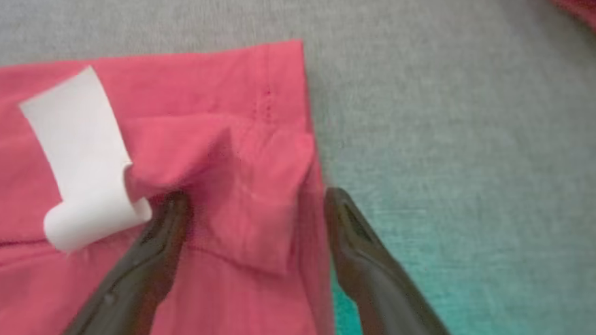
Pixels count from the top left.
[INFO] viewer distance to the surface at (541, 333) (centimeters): 10
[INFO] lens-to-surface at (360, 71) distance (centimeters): 13
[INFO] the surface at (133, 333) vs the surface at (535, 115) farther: surface at (535, 115)
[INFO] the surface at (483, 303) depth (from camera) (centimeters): 10
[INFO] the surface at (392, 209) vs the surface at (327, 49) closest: surface at (392, 209)
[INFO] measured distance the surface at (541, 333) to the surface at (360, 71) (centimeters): 10
